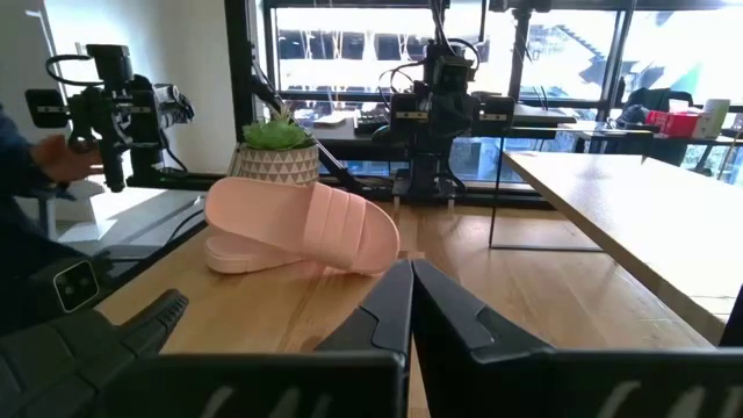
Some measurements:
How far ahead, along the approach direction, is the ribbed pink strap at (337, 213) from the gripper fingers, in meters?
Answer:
0.330 meters
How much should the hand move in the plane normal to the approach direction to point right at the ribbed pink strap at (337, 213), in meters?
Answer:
left 0.059 meters, then down 0.108 meters
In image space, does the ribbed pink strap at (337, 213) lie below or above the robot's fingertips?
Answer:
above
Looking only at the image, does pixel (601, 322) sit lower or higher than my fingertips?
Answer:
lower
